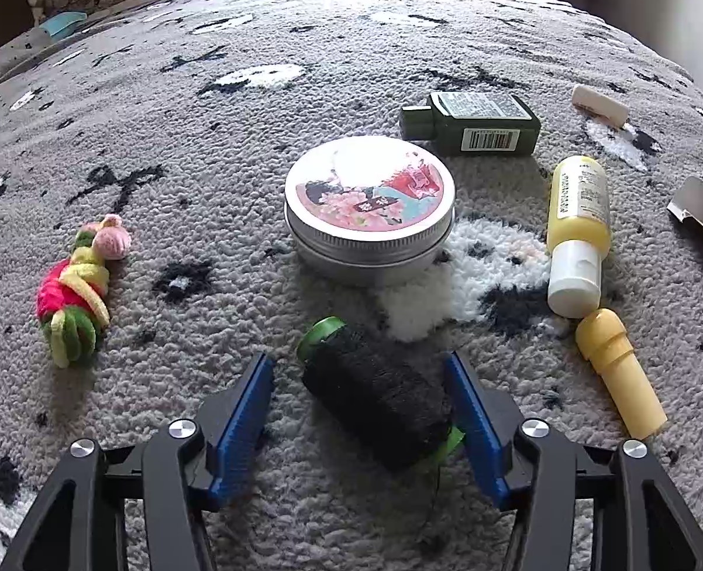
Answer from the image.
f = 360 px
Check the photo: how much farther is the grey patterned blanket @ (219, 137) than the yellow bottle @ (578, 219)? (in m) 0.080
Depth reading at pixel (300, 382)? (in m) 0.118
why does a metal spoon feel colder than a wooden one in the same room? metal conducts heat away from your hand faster than wood does.
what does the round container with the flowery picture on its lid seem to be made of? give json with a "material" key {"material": "metal"}
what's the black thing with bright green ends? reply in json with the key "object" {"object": "spool of black thread"}
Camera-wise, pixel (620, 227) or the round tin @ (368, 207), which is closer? round tin @ (368, 207)
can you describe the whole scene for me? a gripper with blue pads is reaching over a fuzzy grey blanket with black and white patterns. scattered around are a spool of black thread, a round tin with a floral lid, a few small bottles and a colourful fuzzy twisted thing. there's also a tan plastic-looking piece on the right.
